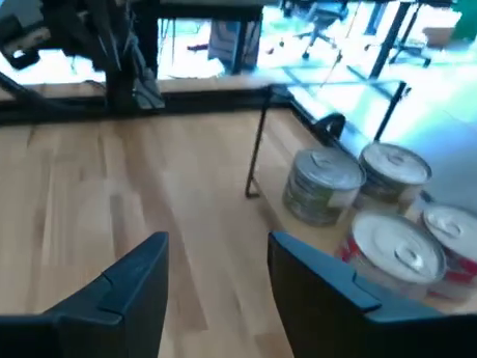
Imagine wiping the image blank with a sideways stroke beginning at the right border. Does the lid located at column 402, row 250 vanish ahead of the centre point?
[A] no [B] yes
B
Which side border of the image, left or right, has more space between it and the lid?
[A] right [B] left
B
